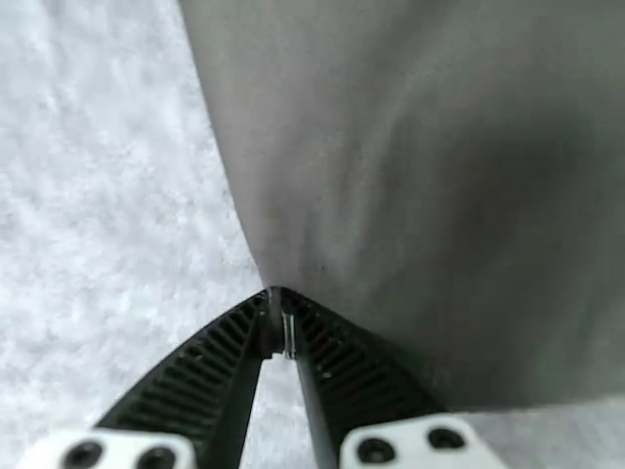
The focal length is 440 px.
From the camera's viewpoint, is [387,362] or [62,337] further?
[62,337]

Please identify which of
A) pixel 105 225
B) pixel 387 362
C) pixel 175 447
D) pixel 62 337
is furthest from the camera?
pixel 62 337

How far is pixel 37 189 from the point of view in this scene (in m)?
0.113

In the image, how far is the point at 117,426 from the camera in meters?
0.080

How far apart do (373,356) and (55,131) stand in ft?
0.298

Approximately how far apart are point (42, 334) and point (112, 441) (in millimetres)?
84

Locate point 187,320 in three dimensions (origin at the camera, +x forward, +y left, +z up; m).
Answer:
(0.137, 0.035, -0.028)

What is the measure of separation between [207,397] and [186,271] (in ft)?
0.156

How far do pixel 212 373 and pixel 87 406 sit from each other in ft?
0.303

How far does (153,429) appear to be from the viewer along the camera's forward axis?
0.262ft

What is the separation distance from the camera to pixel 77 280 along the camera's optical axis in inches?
5.06

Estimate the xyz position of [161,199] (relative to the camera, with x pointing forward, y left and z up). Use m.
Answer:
(0.116, 0.037, 0.008)

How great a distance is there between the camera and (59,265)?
12.5 cm

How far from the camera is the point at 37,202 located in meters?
0.115

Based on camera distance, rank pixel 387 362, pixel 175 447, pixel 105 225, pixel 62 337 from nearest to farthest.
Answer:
pixel 175 447, pixel 387 362, pixel 105 225, pixel 62 337

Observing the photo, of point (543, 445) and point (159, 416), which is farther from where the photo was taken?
point (543, 445)

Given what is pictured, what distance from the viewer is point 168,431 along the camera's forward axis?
0.079 meters

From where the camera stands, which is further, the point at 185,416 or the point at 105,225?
the point at 105,225

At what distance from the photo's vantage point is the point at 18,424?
0.164 m

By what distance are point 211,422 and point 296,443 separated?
0.332 feet

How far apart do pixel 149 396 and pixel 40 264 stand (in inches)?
2.45

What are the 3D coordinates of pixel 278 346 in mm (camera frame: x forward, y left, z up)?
(121, 6, -32)

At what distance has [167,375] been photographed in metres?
0.092
